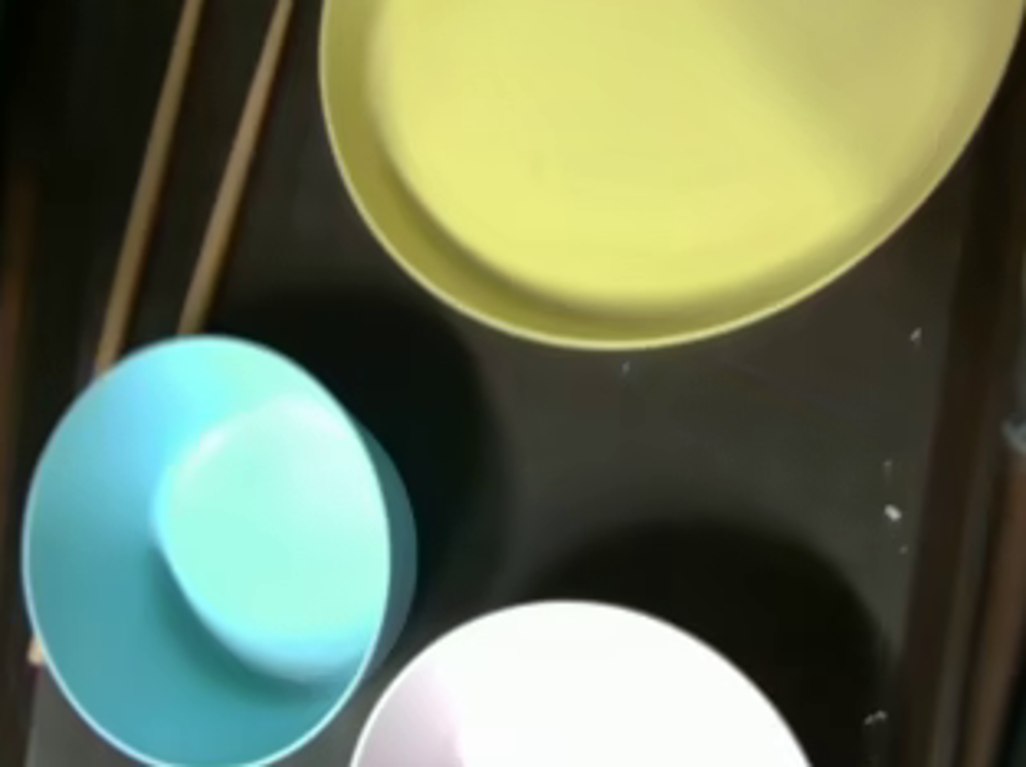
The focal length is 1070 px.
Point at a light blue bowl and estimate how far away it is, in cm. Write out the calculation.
Location: (217, 509)
Opposite edges: (65, 698), (346, 417)
Size in the image = sqrt((346 - 65)**2 + (698 - 417)**2) = 397 px
Actual size ~ 11.6 cm
Distance from the camera = focal length * actual size / size in the image = 1070 * 11.6 / 397 = 31.3 cm
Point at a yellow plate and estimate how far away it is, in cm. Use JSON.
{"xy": [647, 122], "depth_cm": 29.2}
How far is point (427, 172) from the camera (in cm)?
31.4
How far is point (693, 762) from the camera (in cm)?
27.9
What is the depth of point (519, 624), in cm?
25.9
